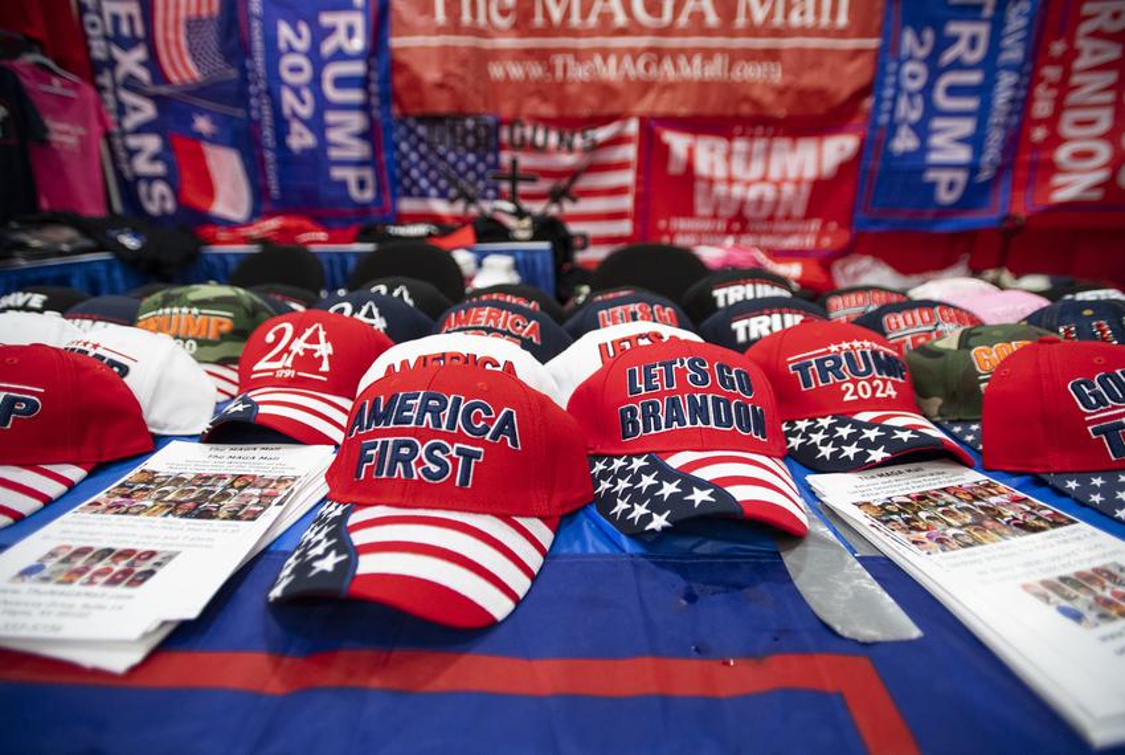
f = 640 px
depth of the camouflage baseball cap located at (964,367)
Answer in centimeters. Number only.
65.5
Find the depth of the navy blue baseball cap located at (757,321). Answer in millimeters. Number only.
779
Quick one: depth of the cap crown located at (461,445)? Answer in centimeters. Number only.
46.1
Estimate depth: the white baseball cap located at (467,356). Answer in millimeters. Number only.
586
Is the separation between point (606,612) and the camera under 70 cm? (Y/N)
Y
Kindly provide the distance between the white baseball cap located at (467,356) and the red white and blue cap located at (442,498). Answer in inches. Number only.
7.0
